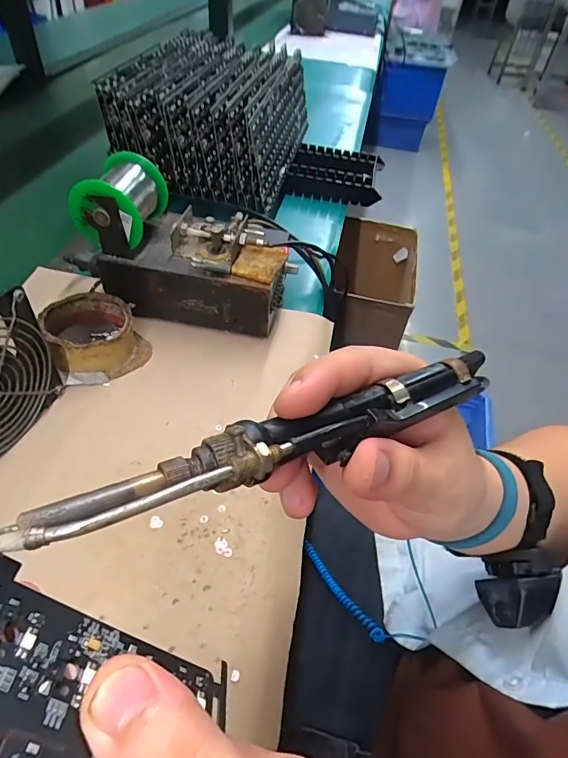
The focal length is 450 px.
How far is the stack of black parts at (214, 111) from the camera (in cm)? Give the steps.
Edges: (101, 116), (307, 116)
Actual size ≈ 32.9 cm
Apparent size = 307 - 101 = 206 px
Depth = focal length * actual size / apparent size = 450 * 32.9 / 206 = 71.9 cm
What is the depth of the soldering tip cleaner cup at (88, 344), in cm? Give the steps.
Edges: (69, 296), (109, 382)
Actual size ≈ 9.4 cm
Apparent size = sqrt((109 - 69)^2 + (382 - 296)^2) = 95 px
Depth = focal length * actual size / apparent size = 450 * 9.4 / 95 = 44.5 cm
